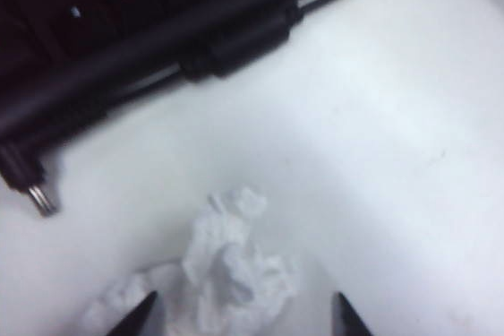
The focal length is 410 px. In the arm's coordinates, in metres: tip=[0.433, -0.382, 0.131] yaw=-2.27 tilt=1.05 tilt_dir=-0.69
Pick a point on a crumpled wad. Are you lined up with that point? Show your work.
Crumpled wad: pixel (227, 271)
Spot straight below the gripper: (251, 308)
Error right in the image ≈ -0.006 m
Error up in the image ≈ 0.008 m
Image right, in the arm's axes = (cos(yaw), sin(yaw)) = (cos(-2.27), sin(-2.27)) = (-0.644, -0.765)
Image up, in the arm's axes = (-sin(yaw), cos(yaw)) = (0.765, -0.644)
Move = error right * image right + error up * image up = -0.006 * (-0.644, -0.765) + 0.008 * (0.765, -0.644) = (0.010, -0.001) m
Goal = tip + move = (0.433, -0.382) + (0.010, -0.001) = (0.443, -0.383) m
Length of the move = sqrt(0.010^2 + (-0.001)^2) = 0.010 m
Lined up (within 0.02 m)? 0.010 < 0.02, so yes
